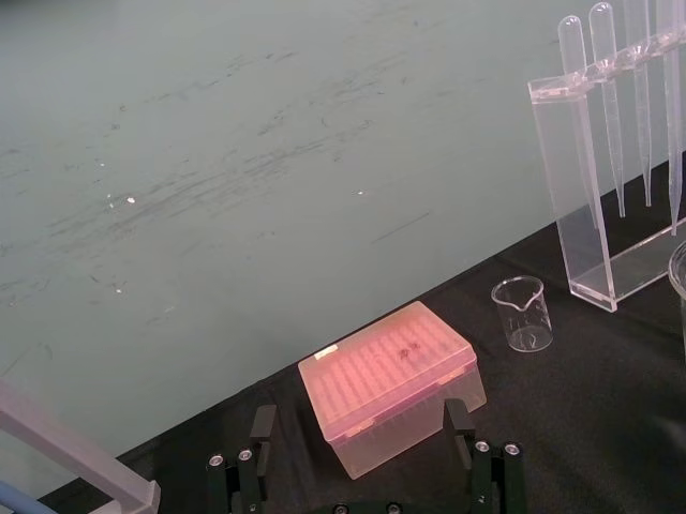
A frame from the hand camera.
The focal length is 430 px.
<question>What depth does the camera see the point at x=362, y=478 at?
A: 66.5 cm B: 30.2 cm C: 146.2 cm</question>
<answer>B</answer>
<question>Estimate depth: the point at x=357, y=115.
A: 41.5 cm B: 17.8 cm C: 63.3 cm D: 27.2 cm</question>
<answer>C</answer>
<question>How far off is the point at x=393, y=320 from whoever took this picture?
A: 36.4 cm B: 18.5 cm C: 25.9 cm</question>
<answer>A</answer>
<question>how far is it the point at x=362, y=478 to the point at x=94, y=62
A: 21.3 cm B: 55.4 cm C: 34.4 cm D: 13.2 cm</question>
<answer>B</answer>
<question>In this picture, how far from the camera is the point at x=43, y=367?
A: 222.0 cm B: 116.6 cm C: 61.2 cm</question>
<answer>C</answer>
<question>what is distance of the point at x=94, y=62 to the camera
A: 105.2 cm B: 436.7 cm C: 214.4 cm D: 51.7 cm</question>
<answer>D</answer>
